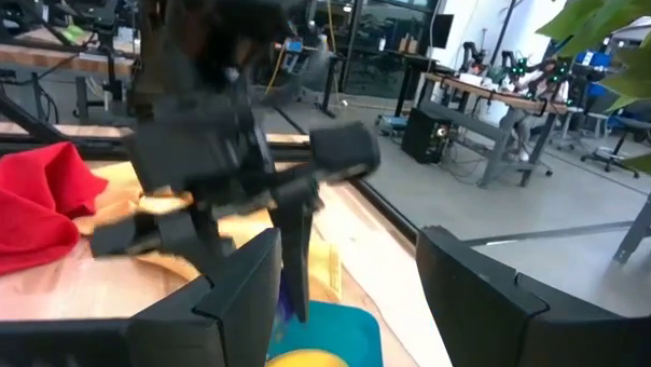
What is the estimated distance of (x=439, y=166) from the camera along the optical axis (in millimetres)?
3478

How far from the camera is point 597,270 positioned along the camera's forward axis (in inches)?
89.68

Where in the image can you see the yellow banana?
(304, 365)

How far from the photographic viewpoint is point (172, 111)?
0.16 metres

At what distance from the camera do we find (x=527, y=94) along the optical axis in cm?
323.1

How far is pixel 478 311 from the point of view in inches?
2.95

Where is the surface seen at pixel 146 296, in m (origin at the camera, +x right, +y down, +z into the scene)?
(-0.183, 0.115, 0.356)

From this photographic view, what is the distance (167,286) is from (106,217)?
0.14 meters

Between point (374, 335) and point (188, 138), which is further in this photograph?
point (374, 335)

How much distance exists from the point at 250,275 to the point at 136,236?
0.16 metres

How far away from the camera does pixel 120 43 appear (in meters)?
1.60

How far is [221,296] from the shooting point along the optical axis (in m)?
0.07

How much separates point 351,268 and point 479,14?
435.7cm

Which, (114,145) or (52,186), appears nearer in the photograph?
(52,186)

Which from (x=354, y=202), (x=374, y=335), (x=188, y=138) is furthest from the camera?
(x=354, y=202)

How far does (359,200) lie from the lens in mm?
642

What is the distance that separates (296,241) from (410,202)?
2.54 m

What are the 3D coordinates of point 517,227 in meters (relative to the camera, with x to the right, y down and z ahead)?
(1.441, 0.327, 2.621)
